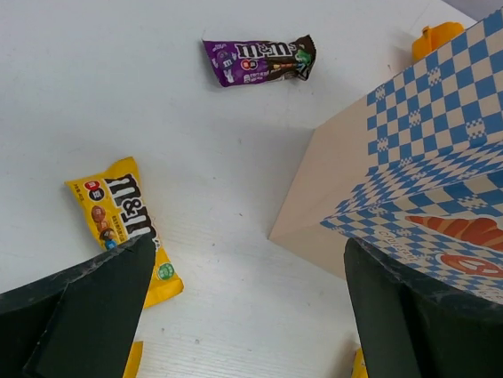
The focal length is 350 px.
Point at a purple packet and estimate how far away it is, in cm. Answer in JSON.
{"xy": [242, 63], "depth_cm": 38.2}
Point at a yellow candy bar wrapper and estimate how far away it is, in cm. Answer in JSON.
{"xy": [109, 197], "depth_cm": 31.0}
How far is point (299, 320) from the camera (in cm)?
37.3
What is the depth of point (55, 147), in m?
0.318
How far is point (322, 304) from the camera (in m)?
0.386
